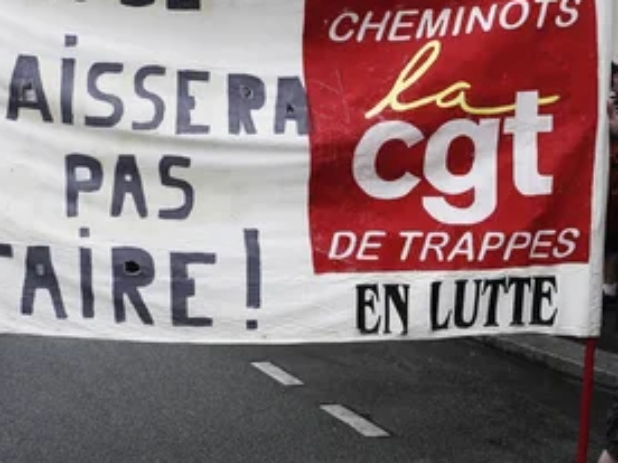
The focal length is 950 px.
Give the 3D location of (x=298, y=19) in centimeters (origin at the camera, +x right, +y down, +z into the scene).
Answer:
(-4, -70, 318)

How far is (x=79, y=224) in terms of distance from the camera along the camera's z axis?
3.02 metres

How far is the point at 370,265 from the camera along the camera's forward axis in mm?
3189

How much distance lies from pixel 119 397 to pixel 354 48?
3320 mm

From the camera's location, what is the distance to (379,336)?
3200 mm

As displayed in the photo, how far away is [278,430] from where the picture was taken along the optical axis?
17.0ft

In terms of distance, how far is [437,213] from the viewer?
322cm

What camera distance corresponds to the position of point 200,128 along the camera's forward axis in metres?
3.11

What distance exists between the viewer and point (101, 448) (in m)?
4.79

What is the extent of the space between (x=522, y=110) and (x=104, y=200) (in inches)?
55.7

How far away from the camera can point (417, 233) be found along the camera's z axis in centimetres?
321

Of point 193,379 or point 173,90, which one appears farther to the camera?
point 193,379

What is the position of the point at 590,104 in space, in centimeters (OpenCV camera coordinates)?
(91, -41, 321)

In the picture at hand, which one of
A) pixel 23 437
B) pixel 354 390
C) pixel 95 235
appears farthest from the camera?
pixel 354 390

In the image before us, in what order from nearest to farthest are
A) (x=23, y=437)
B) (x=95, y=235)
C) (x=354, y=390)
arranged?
(x=95, y=235) < (x=23, y=437) < (x=354, y=390)

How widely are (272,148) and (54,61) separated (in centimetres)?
76

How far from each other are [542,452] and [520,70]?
8.16ft

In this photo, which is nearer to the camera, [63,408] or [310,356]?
[63,408]

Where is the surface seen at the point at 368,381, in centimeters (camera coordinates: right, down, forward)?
(39, 100, 635)

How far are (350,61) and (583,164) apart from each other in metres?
0.84

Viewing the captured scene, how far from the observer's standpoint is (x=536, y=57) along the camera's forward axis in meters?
3.22

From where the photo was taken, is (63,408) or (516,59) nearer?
(516,59)

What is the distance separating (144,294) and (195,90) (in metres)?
0.69
